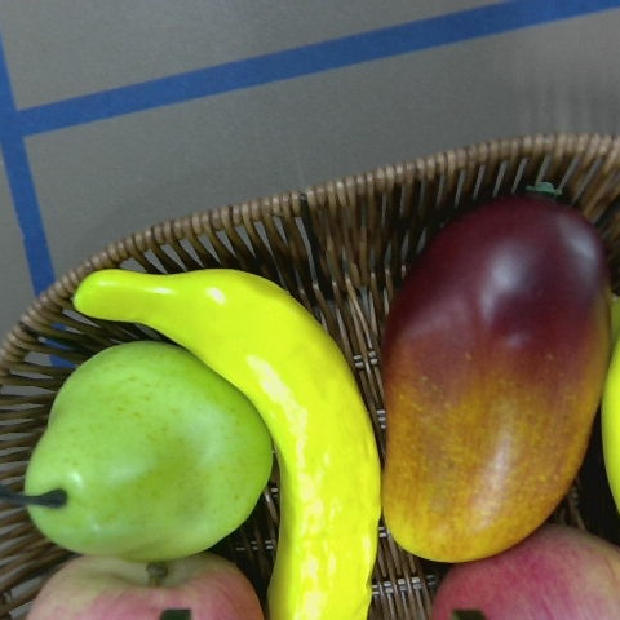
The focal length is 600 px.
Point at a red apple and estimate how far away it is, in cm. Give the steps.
Location: (91, 588)
Endpoints: (43, 586), (251, 586)
Span in the image = 251 − 43 = 208 px
True span ≈ 7.0 cm
Distance = focal length × true span / span in the image = 600 × 7.0 / 208 = 20.2 cm
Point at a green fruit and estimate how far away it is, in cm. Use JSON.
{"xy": [156, 451], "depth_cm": 17.0}
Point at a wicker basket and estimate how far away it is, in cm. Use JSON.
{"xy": [337, 242], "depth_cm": 20.2}
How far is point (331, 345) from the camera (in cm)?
19.4
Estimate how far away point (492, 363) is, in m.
0.164
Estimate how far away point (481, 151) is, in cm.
17.6
